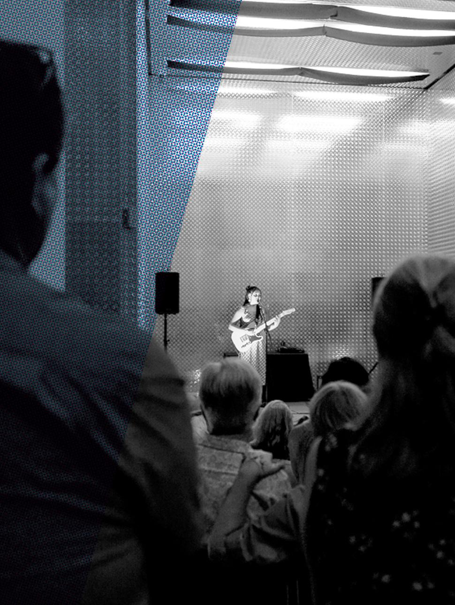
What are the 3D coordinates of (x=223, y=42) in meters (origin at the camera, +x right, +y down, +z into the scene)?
(0.00, -0.21, 0.48)

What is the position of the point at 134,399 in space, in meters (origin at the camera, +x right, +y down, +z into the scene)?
(-0.06, 0.07, 0.42)

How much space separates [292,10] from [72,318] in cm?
615

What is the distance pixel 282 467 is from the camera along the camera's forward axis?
1.51 meters

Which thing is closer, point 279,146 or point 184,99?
point 184,99

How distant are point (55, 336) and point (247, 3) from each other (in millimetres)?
5442

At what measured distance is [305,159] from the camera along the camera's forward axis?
332 inches

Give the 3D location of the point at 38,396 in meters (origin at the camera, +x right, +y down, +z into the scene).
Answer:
(-0.12, 0.06, 0.39)

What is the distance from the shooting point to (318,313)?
8.30 meters

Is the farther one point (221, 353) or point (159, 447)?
point (221, 353)

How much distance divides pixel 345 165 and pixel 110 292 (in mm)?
8429

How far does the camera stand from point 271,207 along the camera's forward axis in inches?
329

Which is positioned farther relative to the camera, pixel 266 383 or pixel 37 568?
pixel 266 383

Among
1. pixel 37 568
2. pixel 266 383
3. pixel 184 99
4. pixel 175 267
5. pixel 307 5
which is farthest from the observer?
pixel 175 267

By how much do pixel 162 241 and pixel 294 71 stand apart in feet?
24.1

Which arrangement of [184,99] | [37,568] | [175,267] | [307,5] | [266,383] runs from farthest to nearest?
[175,267] → [266,383] → [307,5] → [184,99] → [37,568]

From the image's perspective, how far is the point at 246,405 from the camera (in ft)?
5.37

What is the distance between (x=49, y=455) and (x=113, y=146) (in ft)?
0.76

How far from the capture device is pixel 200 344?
8039 mm

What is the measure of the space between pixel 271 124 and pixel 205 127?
8268 millimetres

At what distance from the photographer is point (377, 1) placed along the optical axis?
20.0 ft

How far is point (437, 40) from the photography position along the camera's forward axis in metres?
6.41

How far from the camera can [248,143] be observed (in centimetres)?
836
